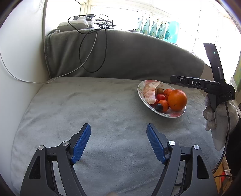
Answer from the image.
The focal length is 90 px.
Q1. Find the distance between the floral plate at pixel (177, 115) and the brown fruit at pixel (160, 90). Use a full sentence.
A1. The floral plate at pixel (177, 115) and the brown fruit at pixel (160, 90) are 11.2 cm apart.

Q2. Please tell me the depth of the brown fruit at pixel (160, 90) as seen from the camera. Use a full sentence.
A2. The brown fruit at pixel (160, 90) appears at a camera distance of 30.2 cm.

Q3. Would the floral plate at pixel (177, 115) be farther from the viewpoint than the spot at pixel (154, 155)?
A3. yes

